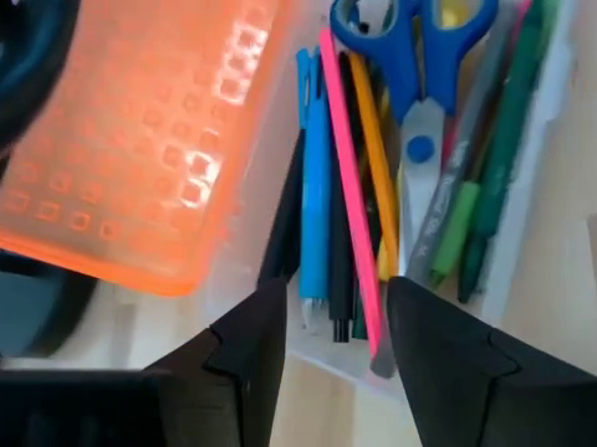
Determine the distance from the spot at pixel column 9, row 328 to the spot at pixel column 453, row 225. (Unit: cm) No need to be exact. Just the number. 37
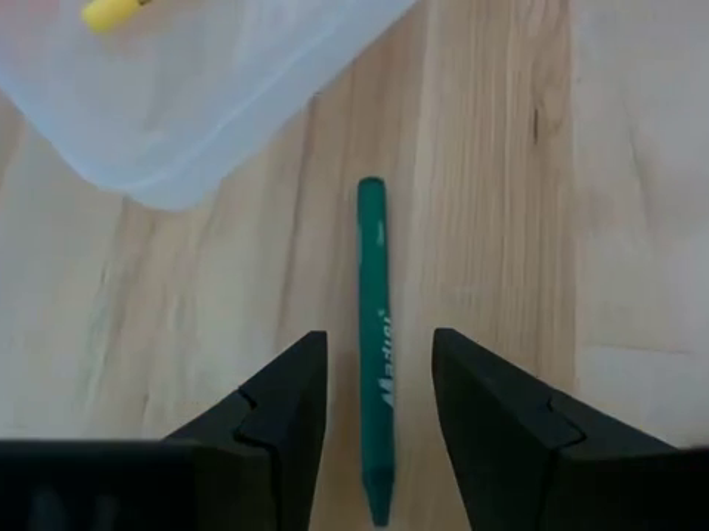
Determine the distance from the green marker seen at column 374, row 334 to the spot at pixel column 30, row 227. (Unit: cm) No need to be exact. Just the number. 11
